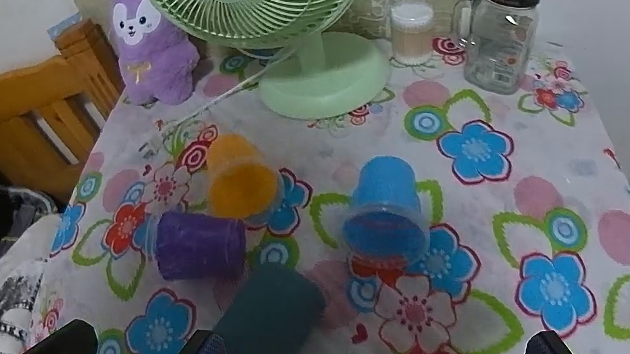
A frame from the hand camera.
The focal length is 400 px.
- If the robot grabbed the orange cup @ (243,185) when it meant to grab the blue cup @ (383,229), did it err to the right or left?
1) left
2) right
- 1
- Is it wrong to say that the purple plush toy sits left of the blue cup @ (383,229) from the camera's point of view?
1) yes
2) no
- 2
- Which way should the camera turn, left or right, for the purple plush toy to still be visible after whatever is at the centre of the current view has left the frame?
1) right
2) left
- 2
- Would the purple cup @ (197,246) be on the left or right hand side of a person looking over the camera's shoulder?
1) right
2) left
- 2
- If the purple cup @ (197,246) were pushed directly toward the centre of the photo, which way would it move in the image, left or right?
1) right
2) left
- 1
